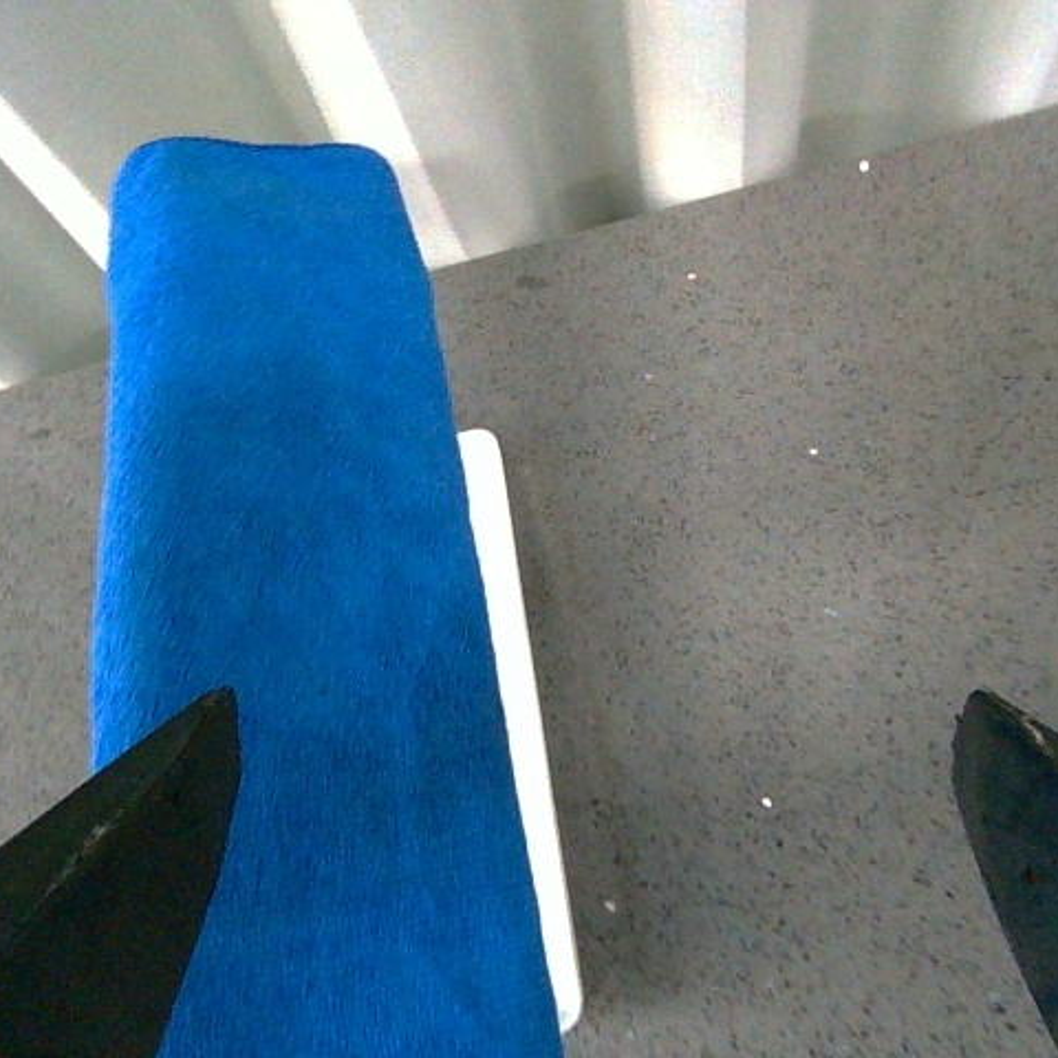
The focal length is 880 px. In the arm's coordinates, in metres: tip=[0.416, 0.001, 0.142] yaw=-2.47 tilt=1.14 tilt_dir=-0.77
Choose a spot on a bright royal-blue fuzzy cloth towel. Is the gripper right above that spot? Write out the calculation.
Bright royal-blue fuzzy cloth towel: at (289, 563)
Spot straight below the gripper: (705, 994)
Gap right in the picture ≈ -0.089 m
Gap up in the picture ≈ 0.085 m
Picture right, in the arm's axes = (cos(yaw), sin(yaw)) = (cos(-2.47), sin(-2.47)) = (-0.783, -0.622)
Picture up, in the arm's axes = (-sin(yaw), cos(yaw)) = (0.622, -0.783)
Move = gap right × picture right + gap up × picture up = -0.089 × (-0.783, -0.622) + 0.085 × (0.622, -0.783) = (0.123, -0.011) m
New position = tip + move = (0.416, 0.001) + (0.123, -0.011) = (0.539, -0.010) m
Distance to move = √(0.123² + (-0.011)²) = 0.123 m
Lined up (within 0.02 m)? 0.123 ≥ 0.02, so no
